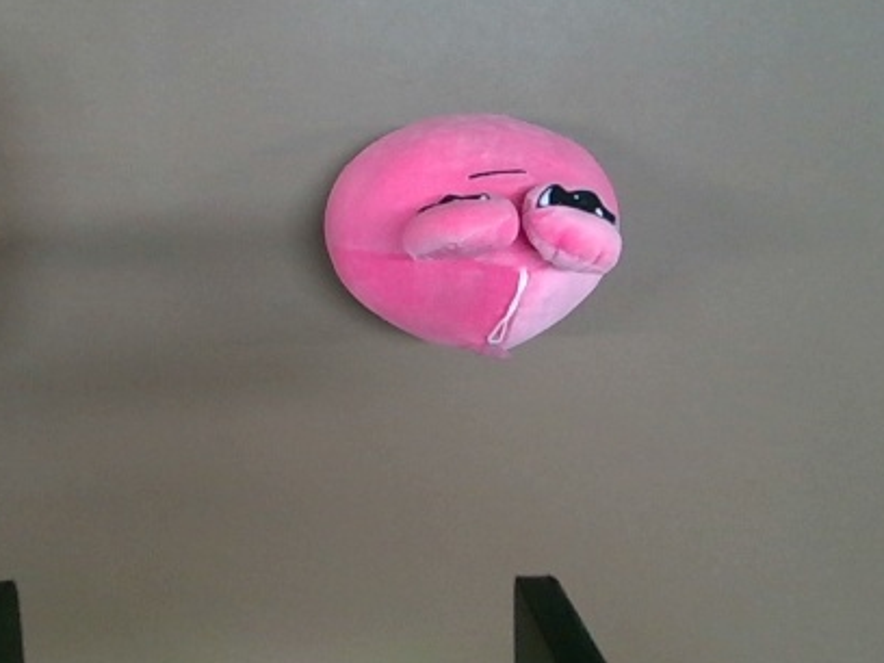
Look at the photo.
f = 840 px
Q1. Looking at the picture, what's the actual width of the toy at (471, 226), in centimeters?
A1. It's about 15.9 cm across.

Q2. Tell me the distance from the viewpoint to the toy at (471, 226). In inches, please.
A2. Maybe 17.2 in.

